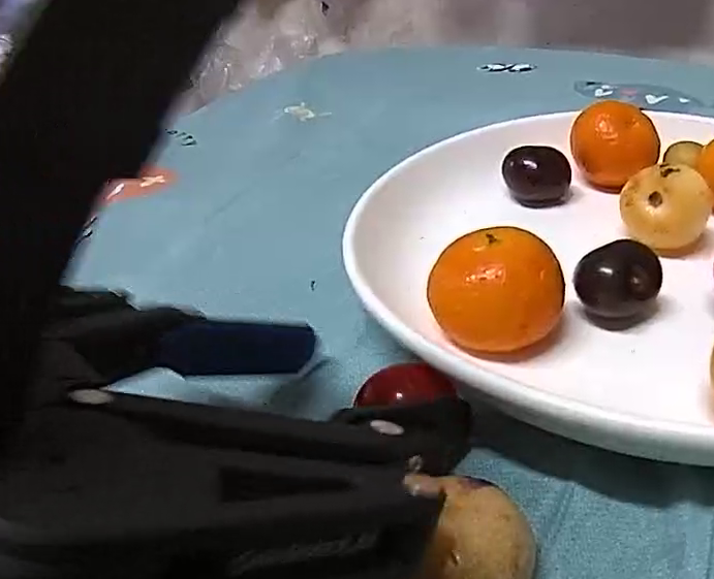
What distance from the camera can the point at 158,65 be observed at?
80 mm

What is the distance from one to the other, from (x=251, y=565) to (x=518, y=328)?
123 mm

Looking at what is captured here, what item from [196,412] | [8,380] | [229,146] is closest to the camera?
[8,380]

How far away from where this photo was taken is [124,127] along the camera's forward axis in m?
0.080

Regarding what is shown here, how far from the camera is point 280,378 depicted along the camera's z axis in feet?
0.752

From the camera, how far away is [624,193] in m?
0.247

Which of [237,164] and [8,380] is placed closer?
[8,380]

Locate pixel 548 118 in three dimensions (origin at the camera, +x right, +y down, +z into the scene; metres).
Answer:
(0.099, -0.097, 0.329)

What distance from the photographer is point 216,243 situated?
34.0cm

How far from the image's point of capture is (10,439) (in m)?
0.082

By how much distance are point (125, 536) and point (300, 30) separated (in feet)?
4.564

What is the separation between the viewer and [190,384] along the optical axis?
236 mm

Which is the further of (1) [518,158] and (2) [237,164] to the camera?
(2) [237,164]

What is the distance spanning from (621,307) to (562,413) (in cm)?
7.5

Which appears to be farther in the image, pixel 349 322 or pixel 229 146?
pixel 229 146

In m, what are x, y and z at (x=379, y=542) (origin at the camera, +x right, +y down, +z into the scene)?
(0.003, 0.045, 0.107)

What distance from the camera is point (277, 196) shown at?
0.375 meters

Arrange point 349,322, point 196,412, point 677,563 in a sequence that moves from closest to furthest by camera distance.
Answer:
point 196,412 → point 677,563 → point 349,322

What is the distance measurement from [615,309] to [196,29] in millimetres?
166

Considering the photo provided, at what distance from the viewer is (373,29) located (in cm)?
122.4

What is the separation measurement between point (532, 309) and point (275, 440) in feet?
0.354

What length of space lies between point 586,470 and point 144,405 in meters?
0.121

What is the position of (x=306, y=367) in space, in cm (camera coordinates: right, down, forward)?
(-1.9, 2.8, 23.1)
